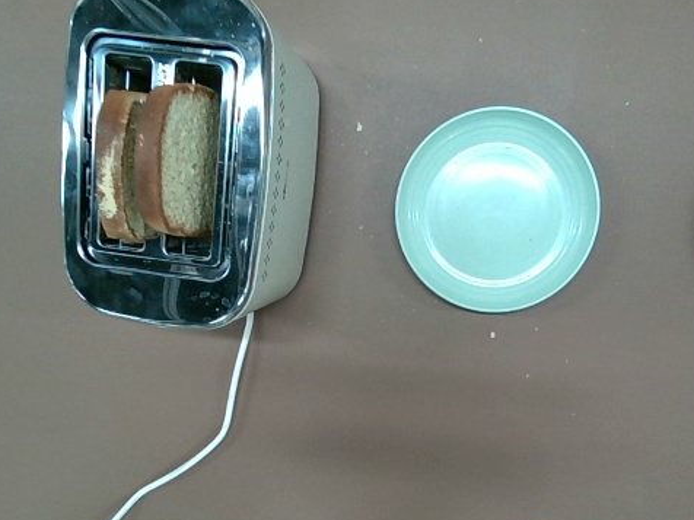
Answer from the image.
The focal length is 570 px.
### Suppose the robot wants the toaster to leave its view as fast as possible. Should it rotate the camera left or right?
Right.

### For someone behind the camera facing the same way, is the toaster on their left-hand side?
Yes.

